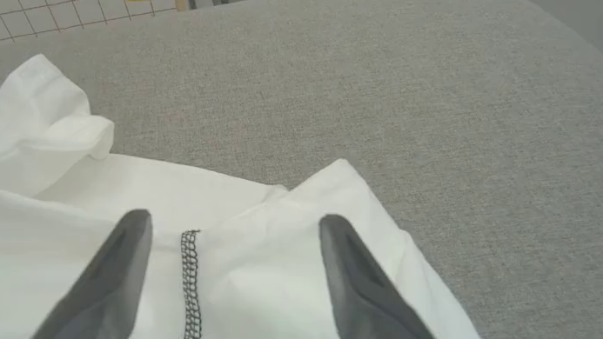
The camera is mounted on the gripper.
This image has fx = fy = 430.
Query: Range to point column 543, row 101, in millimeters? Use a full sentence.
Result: From where the picture was taken, point column 543, row 101 is about 295 millimeters away.
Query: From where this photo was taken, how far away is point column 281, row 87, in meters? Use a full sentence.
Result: The estimated depth of point column 281, row 87 from the camera is 0.286 meters.
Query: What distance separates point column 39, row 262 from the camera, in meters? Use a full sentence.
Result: The depth of point column 39, row 262 is 0.177 meters.
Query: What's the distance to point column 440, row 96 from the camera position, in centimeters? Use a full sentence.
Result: The distance from the camera to point column 440, row 96 is 29.0 centimeters.
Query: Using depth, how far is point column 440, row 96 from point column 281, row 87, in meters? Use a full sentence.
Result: Measured in 3D, the distance from point column 440, row 96 to point column 281, row 87 is 0.099 meters.
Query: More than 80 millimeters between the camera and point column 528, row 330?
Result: Yes
